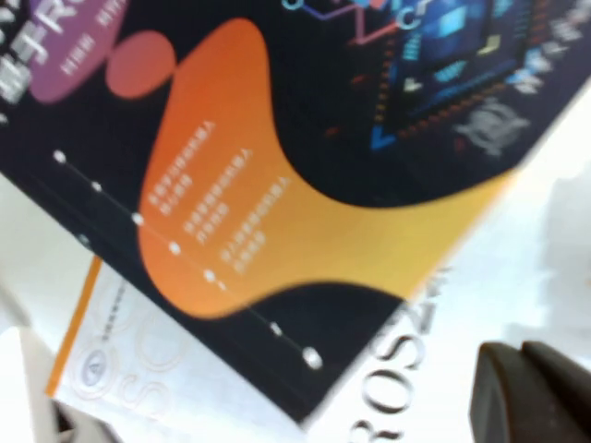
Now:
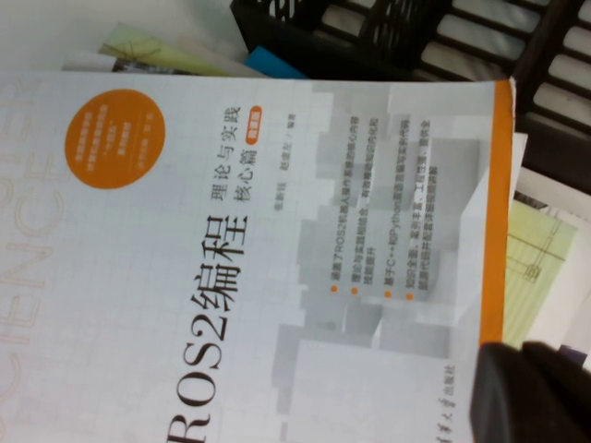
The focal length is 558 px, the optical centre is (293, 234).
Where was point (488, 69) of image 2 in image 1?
out of view
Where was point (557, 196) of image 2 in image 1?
out of view
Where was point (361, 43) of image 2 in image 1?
out of view
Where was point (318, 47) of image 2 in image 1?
out of view
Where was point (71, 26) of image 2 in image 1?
out of view
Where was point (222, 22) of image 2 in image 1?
out of view
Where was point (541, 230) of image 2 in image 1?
out of view
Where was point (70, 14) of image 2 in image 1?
out of view
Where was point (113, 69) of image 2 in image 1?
out of view
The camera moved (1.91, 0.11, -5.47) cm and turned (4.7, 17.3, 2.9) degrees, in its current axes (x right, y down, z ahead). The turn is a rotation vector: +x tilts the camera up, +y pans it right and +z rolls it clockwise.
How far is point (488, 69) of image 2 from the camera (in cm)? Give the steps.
Match in image 1: out of view, so can't triangulate
Depth: about 38.5 cm
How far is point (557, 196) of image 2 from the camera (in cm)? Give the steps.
Match in image 1: out of view, so can't triangulate
Depth: about 30.1 cm
